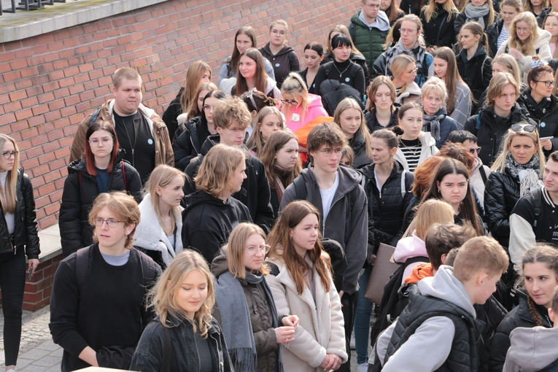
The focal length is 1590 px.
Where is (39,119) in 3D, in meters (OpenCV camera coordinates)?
(-2.46, -0.68, 16.28)

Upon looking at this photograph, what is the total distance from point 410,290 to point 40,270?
666 cm

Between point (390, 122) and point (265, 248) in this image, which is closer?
point (265, 248)

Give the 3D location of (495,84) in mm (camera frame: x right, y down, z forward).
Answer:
(2183, -1018, 15984)

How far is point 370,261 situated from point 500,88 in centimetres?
350

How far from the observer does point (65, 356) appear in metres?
9.55

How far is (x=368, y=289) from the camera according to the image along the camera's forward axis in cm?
1254

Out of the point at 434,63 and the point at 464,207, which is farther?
the point at 434,63

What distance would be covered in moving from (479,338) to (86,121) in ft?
19.7

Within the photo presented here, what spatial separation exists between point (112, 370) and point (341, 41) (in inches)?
478

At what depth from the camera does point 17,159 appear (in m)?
12.5

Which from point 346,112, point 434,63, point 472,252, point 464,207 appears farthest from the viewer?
point 434,63

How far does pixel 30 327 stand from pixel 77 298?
17.6ft

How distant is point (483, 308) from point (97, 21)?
32.9ft

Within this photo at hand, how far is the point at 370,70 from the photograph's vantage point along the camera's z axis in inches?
914

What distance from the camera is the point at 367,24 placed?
23125mm

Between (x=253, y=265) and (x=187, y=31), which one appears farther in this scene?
(x=187, y=31)

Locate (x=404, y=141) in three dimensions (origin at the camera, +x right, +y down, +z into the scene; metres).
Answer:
(1.19, -0.42, 15.01)

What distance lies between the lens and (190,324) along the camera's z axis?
826cm

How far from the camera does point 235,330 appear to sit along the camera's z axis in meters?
9.40

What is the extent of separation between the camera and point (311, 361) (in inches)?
410

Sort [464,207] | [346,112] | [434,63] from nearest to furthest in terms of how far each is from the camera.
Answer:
[464,207]
[346,112]
[434,63]

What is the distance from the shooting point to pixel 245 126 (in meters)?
13.1
